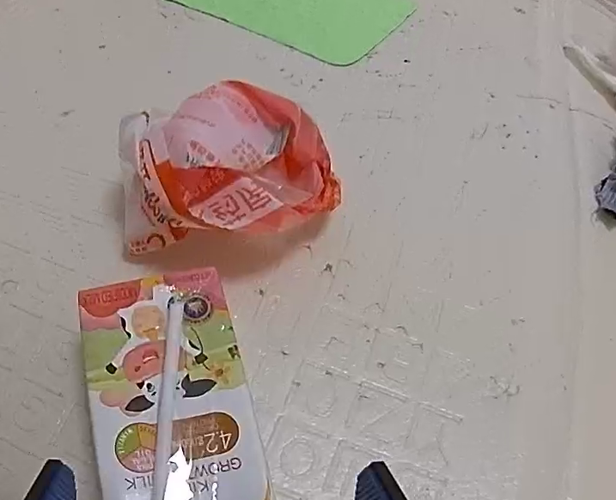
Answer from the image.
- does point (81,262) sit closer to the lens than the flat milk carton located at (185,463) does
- no
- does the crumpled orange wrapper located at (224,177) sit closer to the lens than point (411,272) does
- yes
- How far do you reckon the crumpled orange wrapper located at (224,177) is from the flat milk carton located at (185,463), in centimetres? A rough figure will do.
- It's about 10 centimetres.
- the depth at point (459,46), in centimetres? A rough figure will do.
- Somewhere near 37 centimetres.
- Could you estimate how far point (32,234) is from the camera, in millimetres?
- The camera is 213 millimetres from point (32,234).
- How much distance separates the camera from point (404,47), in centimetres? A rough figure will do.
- 35 centimetres or so.
